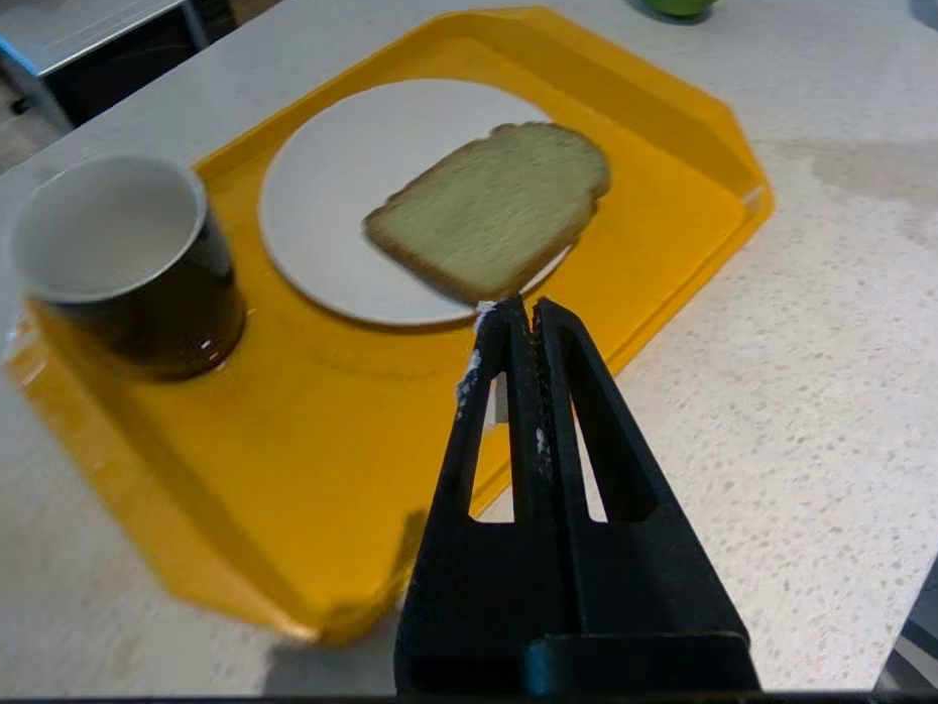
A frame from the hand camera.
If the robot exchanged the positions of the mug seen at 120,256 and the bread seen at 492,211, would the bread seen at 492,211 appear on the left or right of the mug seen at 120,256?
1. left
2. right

1.

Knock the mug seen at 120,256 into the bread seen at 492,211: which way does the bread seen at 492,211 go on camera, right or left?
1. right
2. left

1.

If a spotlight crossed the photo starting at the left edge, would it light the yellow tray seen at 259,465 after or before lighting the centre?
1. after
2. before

2.

